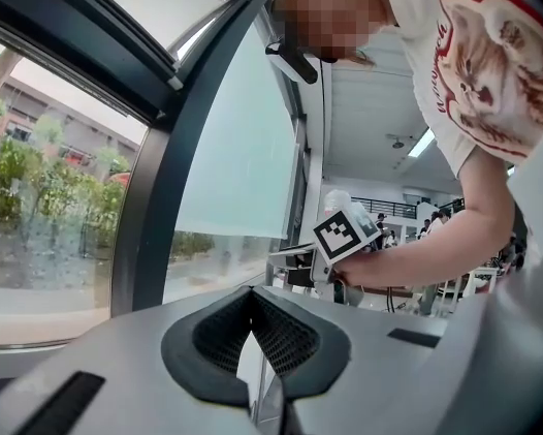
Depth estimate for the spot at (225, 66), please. 0.33 m
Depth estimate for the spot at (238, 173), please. 0.73 m
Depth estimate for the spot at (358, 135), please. 2.76 m
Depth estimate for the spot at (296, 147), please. 1.96 m
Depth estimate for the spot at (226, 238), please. 0.74 m
